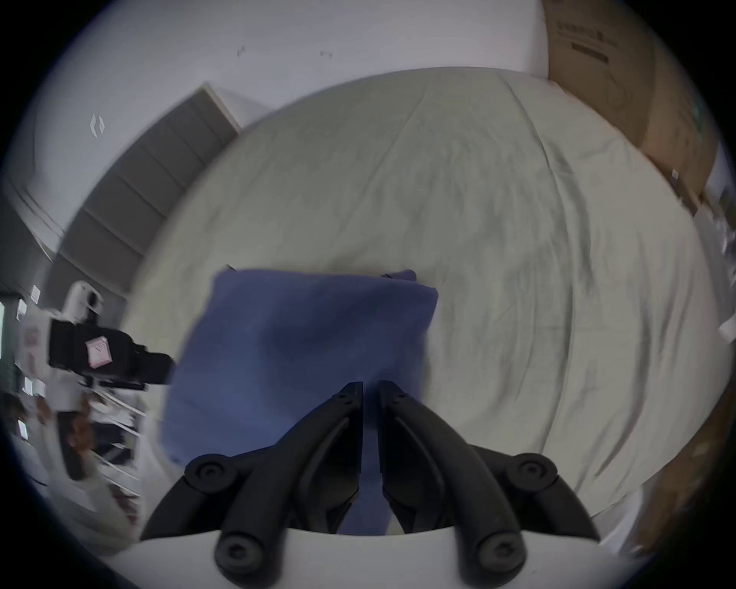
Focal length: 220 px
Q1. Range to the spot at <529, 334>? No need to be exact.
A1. The camera sees the spot at <529, 334> at a depth of 5 inches.

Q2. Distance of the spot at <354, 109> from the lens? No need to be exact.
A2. The spot at <354, 109> sits 10 inches from the camera.

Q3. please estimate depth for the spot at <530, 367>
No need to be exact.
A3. Along the camera's viewing axis, the spot at <530, 367> is 4 inches out.

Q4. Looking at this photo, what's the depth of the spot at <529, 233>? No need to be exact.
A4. The camera depth at the spot at <529, 233> is 5 inches.

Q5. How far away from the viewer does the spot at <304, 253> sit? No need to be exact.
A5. Seen from the camera, the spot at <304, 253> lies at a depth of 8 inches.

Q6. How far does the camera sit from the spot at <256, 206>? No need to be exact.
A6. The spot at <256, 206> lies at roughly 10 inches from the camera.

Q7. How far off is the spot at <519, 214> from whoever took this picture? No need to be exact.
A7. The distance from the camera to the spot at <519, 214> is 5 inches.

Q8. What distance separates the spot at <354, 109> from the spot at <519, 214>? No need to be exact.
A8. Taking depth into account, the spot at <354, 109> and the spot at <519, 214> are 11 inches apart.

